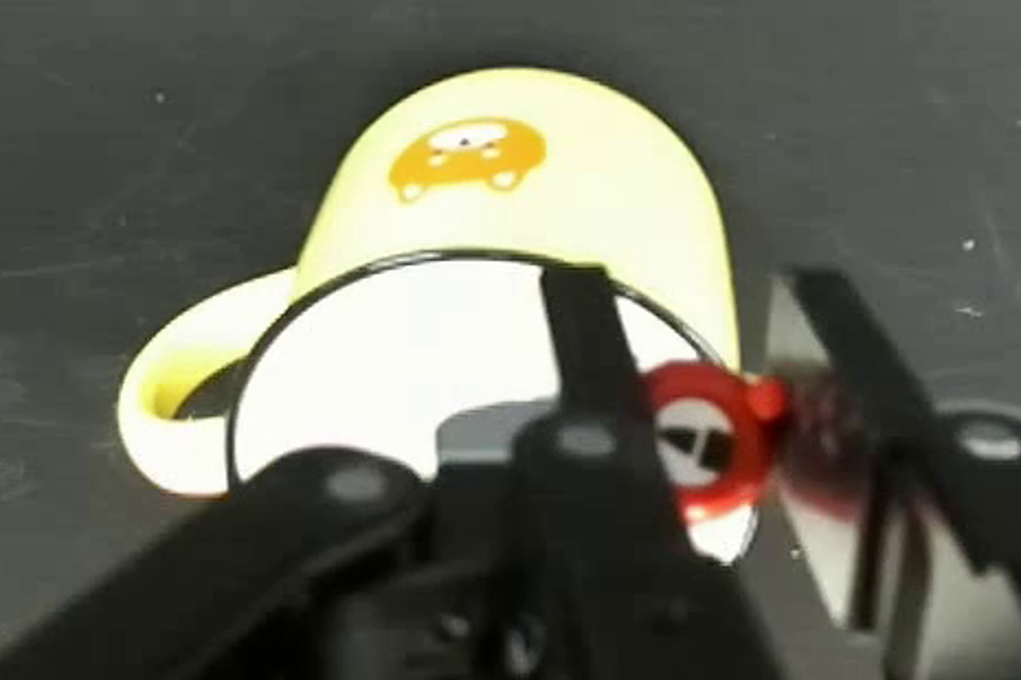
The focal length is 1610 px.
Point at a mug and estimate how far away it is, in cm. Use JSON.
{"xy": [519, 172], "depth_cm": 29.0}
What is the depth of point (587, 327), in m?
0.152
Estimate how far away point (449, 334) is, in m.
0.266
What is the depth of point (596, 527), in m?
0.112
